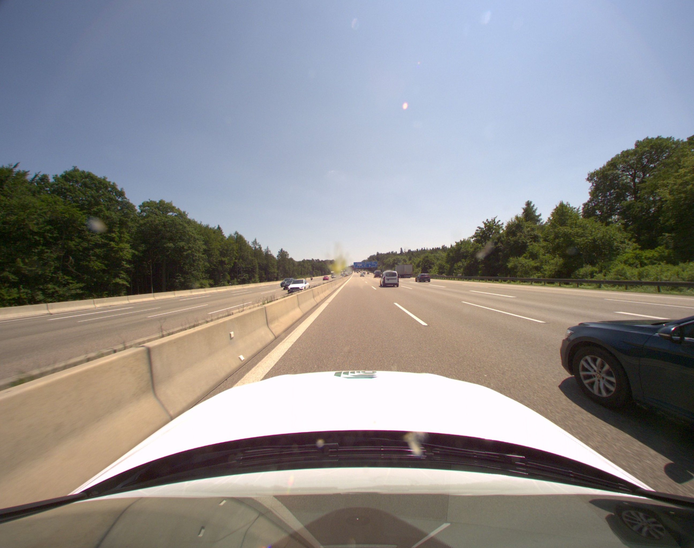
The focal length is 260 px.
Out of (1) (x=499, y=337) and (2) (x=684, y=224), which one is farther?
(2) (x=684, y=224)

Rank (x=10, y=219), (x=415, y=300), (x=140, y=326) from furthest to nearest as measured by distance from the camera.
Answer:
(x=10, y=219) > (x=415, y=300) > (x=140, y=326)

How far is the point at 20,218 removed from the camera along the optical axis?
3615 centimetres

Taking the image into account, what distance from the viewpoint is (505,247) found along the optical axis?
45.3 metres

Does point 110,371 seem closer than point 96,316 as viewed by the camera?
Yes

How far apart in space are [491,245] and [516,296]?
34.1m

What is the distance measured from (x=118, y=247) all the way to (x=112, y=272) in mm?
5054

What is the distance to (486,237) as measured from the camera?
177ft

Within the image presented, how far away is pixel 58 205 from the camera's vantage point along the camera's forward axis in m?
41.1

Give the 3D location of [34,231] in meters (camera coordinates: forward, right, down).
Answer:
(39.50, -48.24, -6.08)

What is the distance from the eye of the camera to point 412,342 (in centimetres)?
563

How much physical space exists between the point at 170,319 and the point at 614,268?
38.4 m

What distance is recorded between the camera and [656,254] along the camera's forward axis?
25.9 m

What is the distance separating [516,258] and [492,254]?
13.2ft

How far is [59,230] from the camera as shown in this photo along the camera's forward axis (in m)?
42.3

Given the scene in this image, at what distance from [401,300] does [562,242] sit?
91.9 feet

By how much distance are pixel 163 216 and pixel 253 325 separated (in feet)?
225

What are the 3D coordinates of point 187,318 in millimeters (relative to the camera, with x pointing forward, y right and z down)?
(12783, -8074, 2225)

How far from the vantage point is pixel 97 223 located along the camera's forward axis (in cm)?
4585

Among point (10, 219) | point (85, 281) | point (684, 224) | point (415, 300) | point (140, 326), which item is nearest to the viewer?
point (140, 326)

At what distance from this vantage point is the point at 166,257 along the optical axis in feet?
206

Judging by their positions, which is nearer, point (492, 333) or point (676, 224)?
point (492, 333)

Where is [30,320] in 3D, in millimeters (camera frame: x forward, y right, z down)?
(16852, -20856, 3069)
